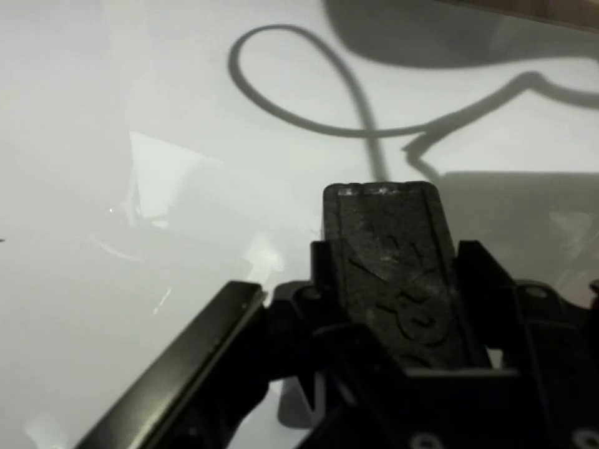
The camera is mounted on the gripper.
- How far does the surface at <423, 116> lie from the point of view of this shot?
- 50 centimetres.
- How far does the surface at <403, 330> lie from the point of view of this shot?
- 14 centimetres.
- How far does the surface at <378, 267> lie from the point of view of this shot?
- 15 centimetres.
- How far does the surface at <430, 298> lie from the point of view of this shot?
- 14 centimetres.
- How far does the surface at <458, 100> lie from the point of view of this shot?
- 50 centimetres.
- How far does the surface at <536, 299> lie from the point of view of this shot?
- 12 centimetres.
